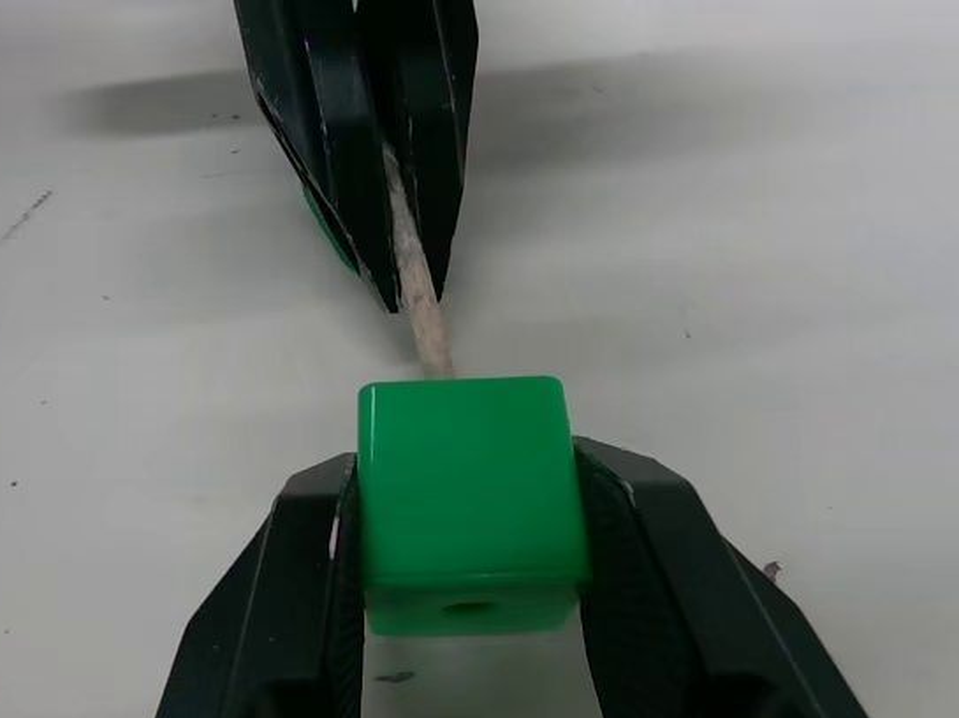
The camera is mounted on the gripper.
**Question:** Looking at the picture, what's the actual width of the dark green cube? Reply in plain English.
**Answer:** Looks like 2.5 centimetres.

